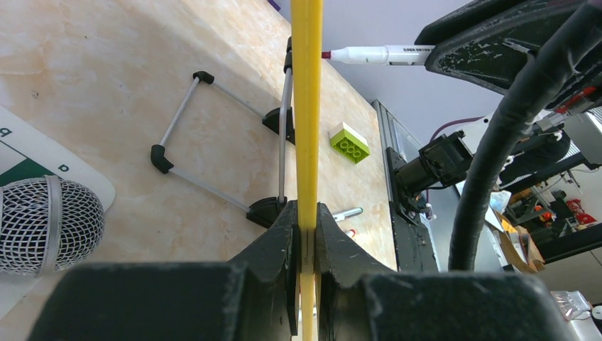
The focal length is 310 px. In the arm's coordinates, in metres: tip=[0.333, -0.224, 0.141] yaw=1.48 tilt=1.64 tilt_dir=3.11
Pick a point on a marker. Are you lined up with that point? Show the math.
Marker: pixel (394, 55)
Spot straight below the gripper: (192, 294)
Gap right in the picture ≈ 0.003 m
Gap up in the picture ≈ 0.064 m
Picture right, in the arm's axes = (cos(yaw), sin(yaw)) = (cos(1.48), sin(1.48)) = (0.091, 0.996)
Picture up, in the arm's axes = (-sin(yaw), cos(yaw)) = (-0.996, 0.091)
Move = gap right · picture right + gap up · picture up = 0.003 · (0.091, 0.996) + 0.064 · (-0.996, 0.091) = (-0.063, 0.009) m
Goal = tip + move = (0.333, -0.224) + (-0.063, 0.009) = (0.270, -0.215) m
Length of the move = √((-0.063)² + 0.009²) = 0.064 m
Lined up (within 0.02 m)? 0.064 ≥ 0.02, so no
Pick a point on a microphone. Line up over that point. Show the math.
Microphone: pixel (51, 207)
Spot straight below the gripper: (192, 294)
Gap right in the picture ≈ -0.096 m
Gap up in the picture ≈ -0.007 m (measured in the arm's xy plane; from this camera angle, the point appears above the landing spot)
Picture right, in the arm's axes = (cos(yaw), sin(yaw)) = (cos(1.48), sin(1.48)) = (0.091, 0.996)
Picture up, in the arm's axes = (-sin(yaw), cos(yaw)) = (-0.996, 0.091)
Move = gap right · picture right + gap up · picture up = -0.096 · (0.091, 0.996) + (-0.007) · (-0.996, 0.091) = (-0.002, -0.096) m
Goal = tip + move = (0.333, -0.224) + (-0.002, -0.096) = (0.331, -0.320) m
Length of the move = √((-0.002)² + (-0.096)²) = 0.096 m
Lined up before moving (within 0.02 m)? 0.096 ≥ 0.02, so no
